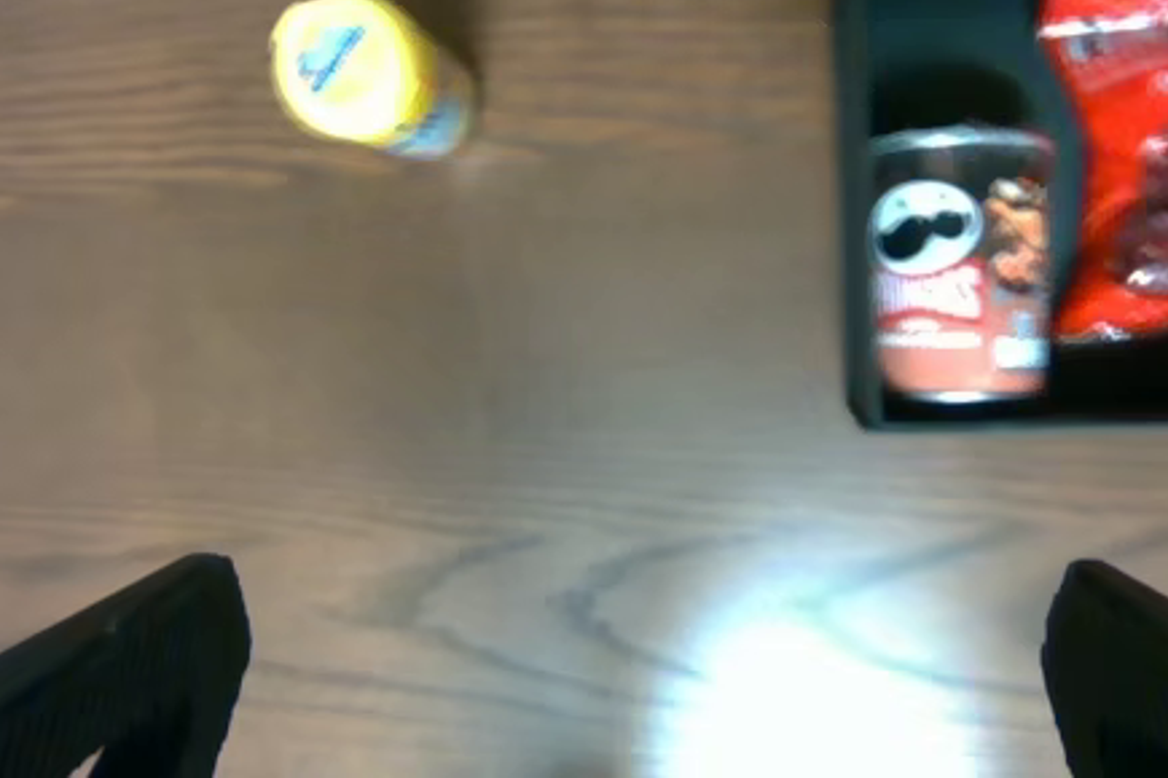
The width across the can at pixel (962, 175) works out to 6.8 centimetres.
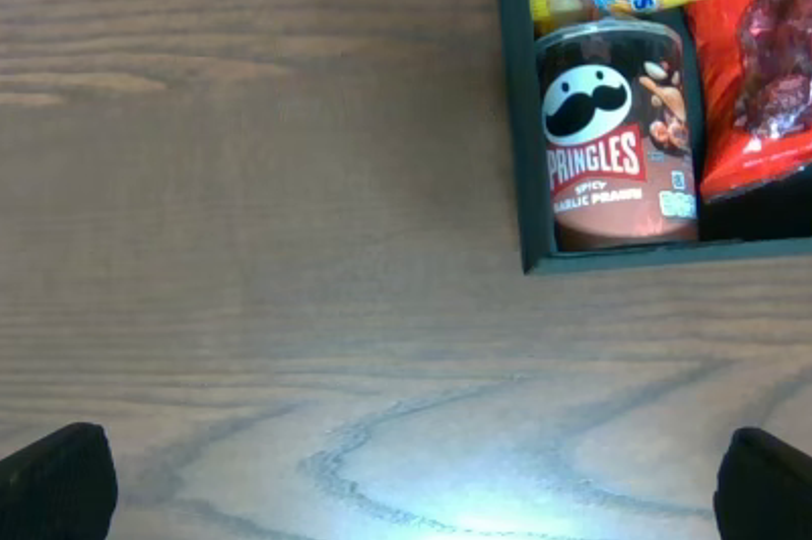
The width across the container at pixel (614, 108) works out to 6.2 centimetres.
